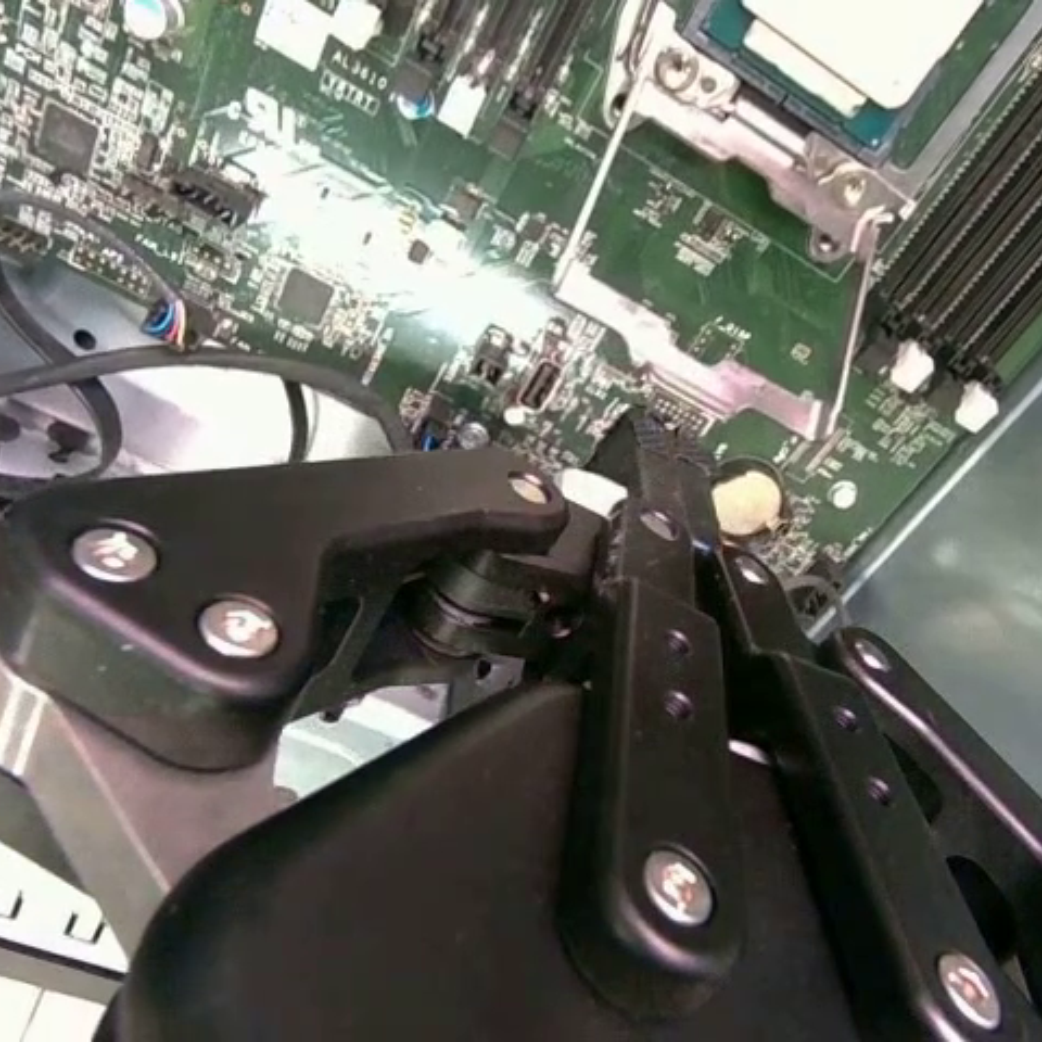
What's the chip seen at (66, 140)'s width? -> around 1.3 cm
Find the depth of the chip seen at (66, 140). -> around 18.7 cm
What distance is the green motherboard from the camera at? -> around 19.9 cm
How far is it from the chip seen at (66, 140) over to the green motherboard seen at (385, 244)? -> around 7.1 cm
